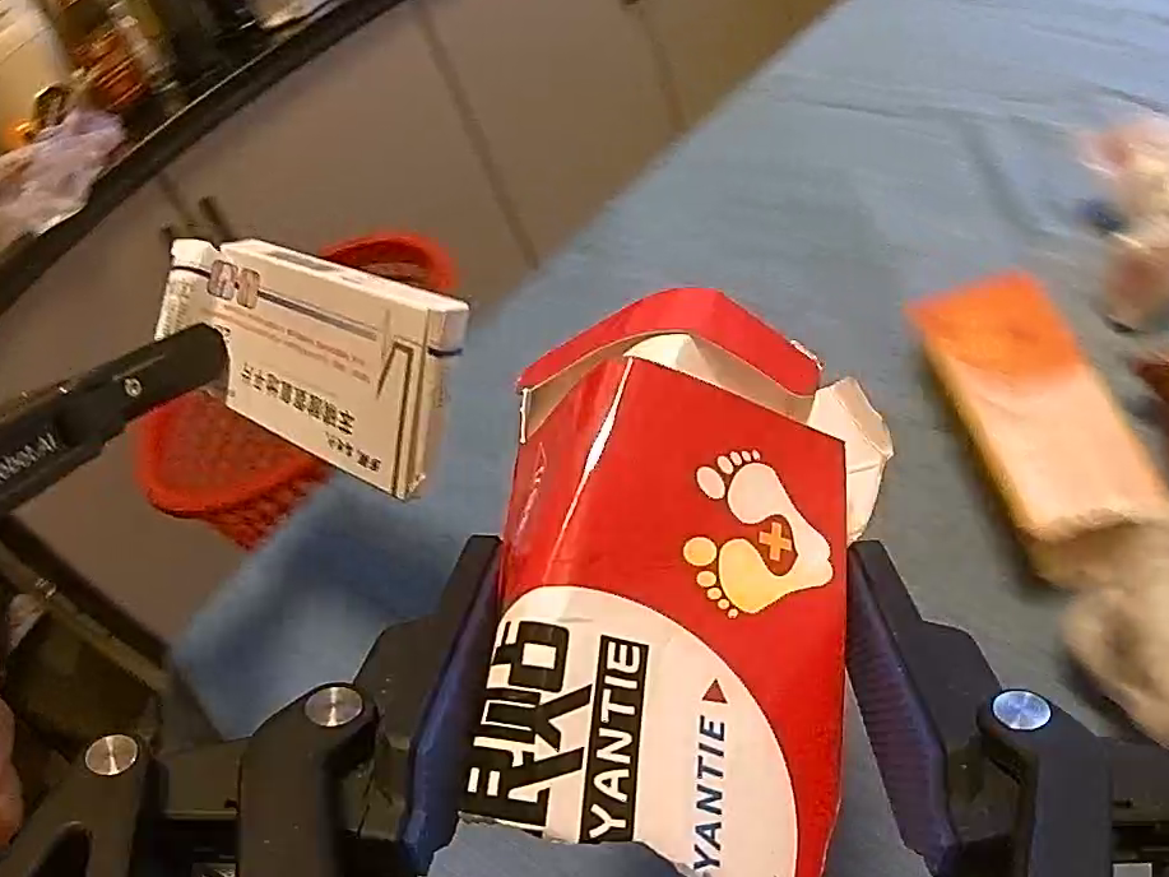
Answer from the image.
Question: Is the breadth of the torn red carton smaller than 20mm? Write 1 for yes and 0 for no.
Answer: 0

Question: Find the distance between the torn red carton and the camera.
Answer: 97mm

